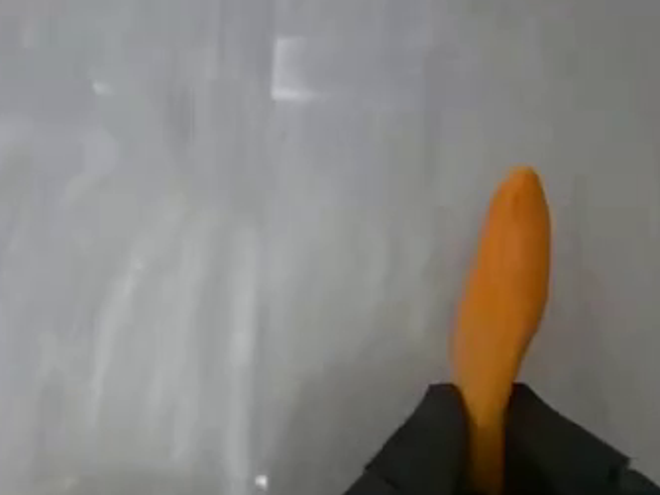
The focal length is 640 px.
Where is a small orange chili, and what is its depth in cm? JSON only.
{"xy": [502, 278], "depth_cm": 10.6}
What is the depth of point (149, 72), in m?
0.12
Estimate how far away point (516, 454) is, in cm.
8.7
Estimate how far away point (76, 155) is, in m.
0.12
